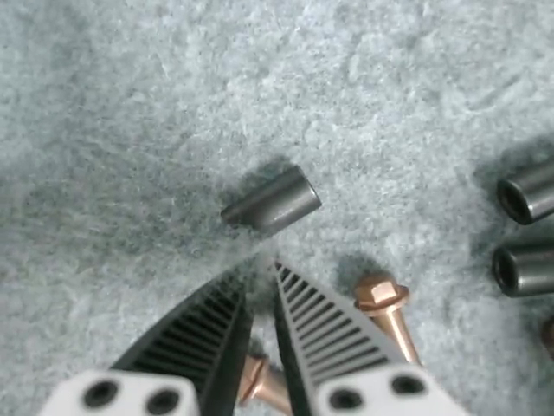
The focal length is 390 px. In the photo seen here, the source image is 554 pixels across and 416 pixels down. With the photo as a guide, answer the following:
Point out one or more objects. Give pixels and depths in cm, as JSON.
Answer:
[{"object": "bolt", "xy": [385, 312], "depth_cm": 13.4}]

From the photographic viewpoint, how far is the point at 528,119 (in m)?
0.14

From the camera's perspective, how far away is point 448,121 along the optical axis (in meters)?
0.15

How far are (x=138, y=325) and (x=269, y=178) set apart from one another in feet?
0.25

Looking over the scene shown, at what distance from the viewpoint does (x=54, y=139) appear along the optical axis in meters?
0.16

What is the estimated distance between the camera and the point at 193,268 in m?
0.15

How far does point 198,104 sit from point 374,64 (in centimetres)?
6.9

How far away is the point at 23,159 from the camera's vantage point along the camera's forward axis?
15.9 centimetres

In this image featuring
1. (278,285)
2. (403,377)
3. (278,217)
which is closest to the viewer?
(403,377)

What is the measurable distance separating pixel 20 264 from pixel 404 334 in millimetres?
152

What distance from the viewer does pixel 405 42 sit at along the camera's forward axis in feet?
0.49

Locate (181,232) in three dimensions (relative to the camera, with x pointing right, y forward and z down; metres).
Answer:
(-0.037, 0.153, 0.009)

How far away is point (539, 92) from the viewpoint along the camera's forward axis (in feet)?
0.47

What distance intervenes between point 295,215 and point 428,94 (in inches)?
2.69

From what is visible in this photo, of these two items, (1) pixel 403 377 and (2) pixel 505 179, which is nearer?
(1) pixel 403 377

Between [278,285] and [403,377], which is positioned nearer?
[403,377]

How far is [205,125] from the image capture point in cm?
15.2

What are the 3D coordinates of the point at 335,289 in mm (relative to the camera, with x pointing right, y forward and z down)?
(23, 149, 31)
